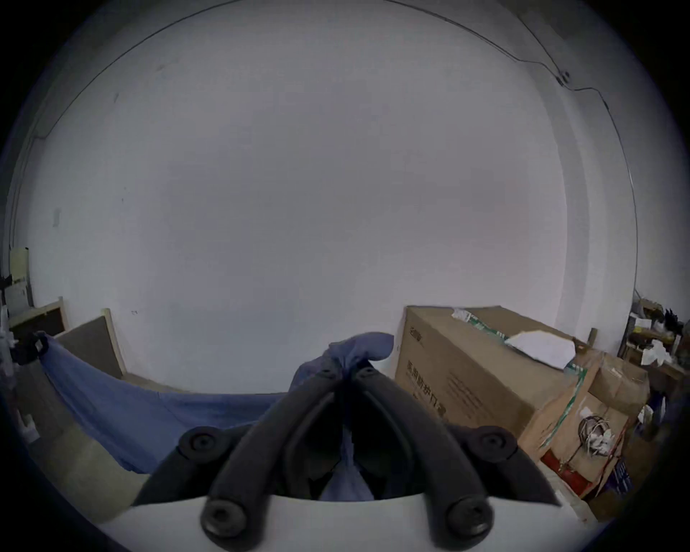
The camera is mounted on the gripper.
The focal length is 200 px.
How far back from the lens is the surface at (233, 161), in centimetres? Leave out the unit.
60.8
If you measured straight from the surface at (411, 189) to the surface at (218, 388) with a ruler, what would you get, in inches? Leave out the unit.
46.4
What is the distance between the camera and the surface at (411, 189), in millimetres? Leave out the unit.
706
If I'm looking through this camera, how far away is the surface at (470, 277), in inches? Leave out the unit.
31.6
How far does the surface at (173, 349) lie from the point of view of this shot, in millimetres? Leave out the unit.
669
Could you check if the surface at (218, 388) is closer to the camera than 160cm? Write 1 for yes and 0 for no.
1
